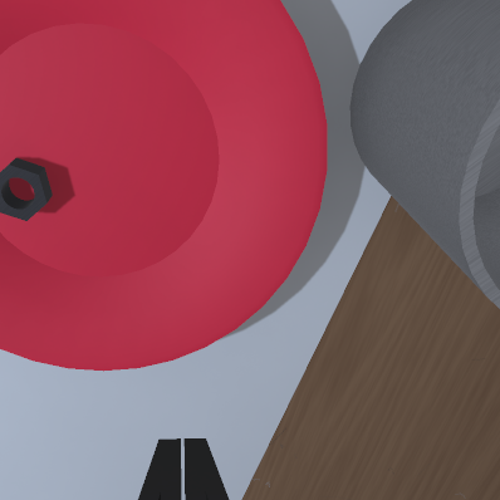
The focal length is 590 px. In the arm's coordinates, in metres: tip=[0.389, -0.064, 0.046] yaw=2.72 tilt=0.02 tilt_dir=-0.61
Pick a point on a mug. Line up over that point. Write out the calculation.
Mug: at (451, 118)
Spot straight below the gripper: (187, 222)
Gap right in the picture ≈ 0.061 m
Gap up in the picture ≈ 0.055 m
Picture right, in the arm's axes = (cos(yaw), sin(yaw)) = (cos(2.72), sin(2.72)) = (-0.912, 0.409)
Picture up, in the arm's axes = (-sin(yaw), cos(yaw)) = (-0.409, -0.912)
Move = gap right × picture right + gap up × picture up = 0.061 × (-0.912, 0.409) + 0.055 × (-0.409, -0.912) = (-0.078, -0.025) m
Target = tip + move = (0.389, -0.064) + (-0.078, -0.025) = (0.311, -0.089) m
Length of the move = √((-0.078)² + (-0.025)²) = 0.082 m
Lined up to begin with (within 0.02 m)? 0.082 ≥ 0.02, so no
